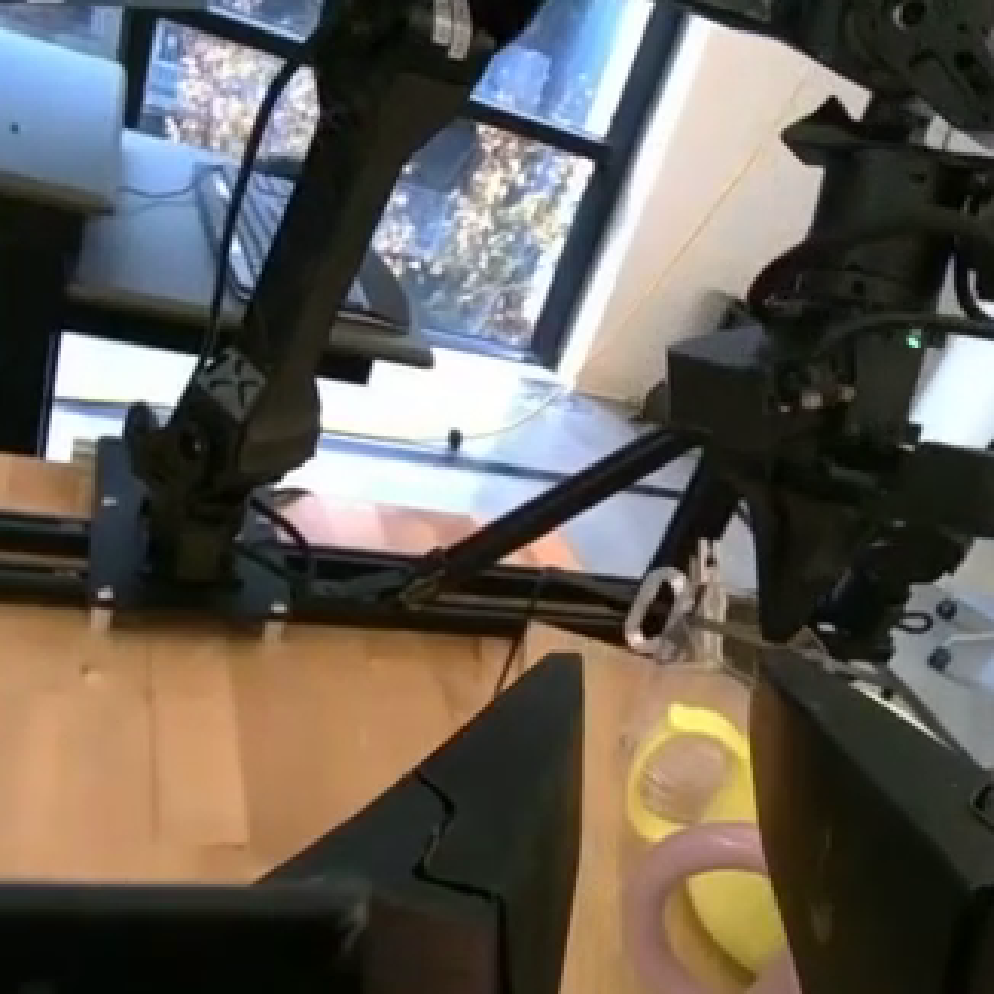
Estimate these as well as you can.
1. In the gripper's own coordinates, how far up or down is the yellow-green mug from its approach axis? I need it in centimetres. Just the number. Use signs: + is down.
18.7
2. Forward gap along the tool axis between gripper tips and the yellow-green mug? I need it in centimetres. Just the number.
17.9
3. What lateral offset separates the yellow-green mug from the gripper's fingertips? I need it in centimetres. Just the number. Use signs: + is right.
4.4
